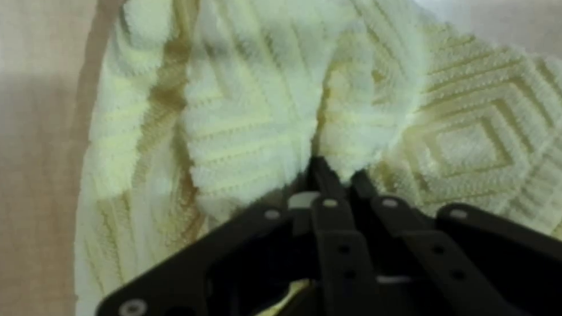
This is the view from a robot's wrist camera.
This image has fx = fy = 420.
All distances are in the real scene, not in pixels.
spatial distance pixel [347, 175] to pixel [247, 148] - 3.9 centimeters
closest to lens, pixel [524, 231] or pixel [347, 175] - pixel [524, 231]
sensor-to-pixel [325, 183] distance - 14.5 centimeters
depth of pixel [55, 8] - 17.4 centimeters
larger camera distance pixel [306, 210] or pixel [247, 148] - pixel [247, 148]
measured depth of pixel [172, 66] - 16.9 centimeters
